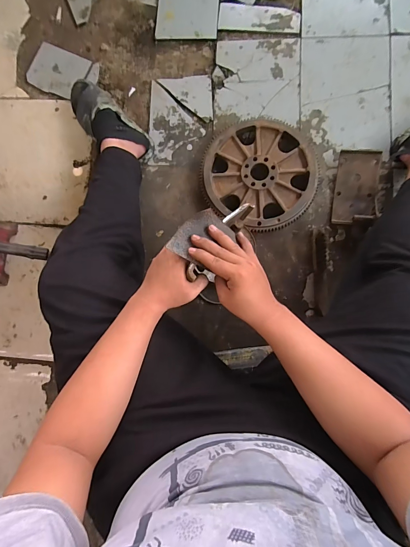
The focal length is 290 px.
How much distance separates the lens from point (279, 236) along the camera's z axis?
2.691ft

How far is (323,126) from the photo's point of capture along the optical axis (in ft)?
2.681

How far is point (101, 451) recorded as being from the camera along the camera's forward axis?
1.347ft

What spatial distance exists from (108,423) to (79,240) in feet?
1.092

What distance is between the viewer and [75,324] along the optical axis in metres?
0.488

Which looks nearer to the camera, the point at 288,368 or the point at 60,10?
the point at 288,368

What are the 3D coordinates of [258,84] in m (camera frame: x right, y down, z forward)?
(0.153, -0.538, 0.835)

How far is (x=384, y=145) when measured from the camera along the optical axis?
2.588ft

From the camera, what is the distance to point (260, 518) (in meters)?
0.267

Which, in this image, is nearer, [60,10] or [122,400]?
[122,400]

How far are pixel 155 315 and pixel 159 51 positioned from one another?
81.5 cm

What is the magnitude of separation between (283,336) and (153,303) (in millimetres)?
208

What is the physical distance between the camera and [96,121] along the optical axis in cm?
77.6

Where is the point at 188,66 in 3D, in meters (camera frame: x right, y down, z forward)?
(-0.047, -0.604, 0.856)

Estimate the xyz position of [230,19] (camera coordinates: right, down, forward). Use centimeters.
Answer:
(7.4, -72.6, 84.2)

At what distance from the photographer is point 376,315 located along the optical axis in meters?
0.537

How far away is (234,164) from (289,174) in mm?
150

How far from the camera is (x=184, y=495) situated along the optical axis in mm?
322

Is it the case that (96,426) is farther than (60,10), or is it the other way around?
(60,10)

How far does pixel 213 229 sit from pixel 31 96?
803mm

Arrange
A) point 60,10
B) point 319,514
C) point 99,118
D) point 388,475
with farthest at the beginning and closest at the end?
point 60,10 → point 99,118 → point 388,475 → point 319,514

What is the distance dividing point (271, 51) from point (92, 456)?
103.0 centimetres

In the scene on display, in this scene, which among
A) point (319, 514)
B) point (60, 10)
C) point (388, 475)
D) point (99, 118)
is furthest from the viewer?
point (60, 10)
